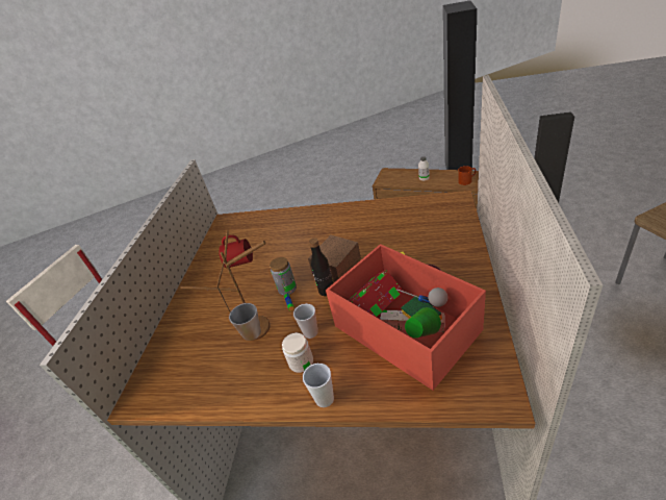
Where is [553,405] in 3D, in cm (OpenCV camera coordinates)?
(51.5, 36.4, 98.7)

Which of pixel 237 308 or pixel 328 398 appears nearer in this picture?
pixel 328 398

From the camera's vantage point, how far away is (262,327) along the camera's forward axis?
142.5 centimetres

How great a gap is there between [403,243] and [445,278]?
42.2cm

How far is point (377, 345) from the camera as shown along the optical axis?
1243 mm

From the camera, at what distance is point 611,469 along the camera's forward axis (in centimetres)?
174.3

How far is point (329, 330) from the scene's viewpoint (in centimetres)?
138.1

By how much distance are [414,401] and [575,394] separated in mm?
1308

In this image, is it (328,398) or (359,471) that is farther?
(359,471)

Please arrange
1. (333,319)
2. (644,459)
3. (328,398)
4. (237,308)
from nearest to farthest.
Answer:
(328,398) < (237,308) < (333,319) < (644,459)

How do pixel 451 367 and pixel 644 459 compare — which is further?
pixel 644 459

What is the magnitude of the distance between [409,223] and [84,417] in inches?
84.34

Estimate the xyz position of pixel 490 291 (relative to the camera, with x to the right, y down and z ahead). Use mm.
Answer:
(518, 135, 1387)

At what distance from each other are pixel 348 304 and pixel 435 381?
31.8cm

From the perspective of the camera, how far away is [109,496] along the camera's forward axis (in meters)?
2.033

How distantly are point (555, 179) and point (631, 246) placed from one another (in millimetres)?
576

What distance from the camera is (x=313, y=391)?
1.106 meters

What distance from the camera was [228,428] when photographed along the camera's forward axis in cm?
203.4

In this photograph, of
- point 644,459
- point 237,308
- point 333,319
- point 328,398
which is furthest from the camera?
point 644,459

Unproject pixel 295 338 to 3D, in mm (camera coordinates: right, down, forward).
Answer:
(-113, 261, 1251)

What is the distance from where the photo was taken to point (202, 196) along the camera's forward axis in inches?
76.62

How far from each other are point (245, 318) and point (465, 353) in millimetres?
654

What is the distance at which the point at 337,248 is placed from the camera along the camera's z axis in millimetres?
1573
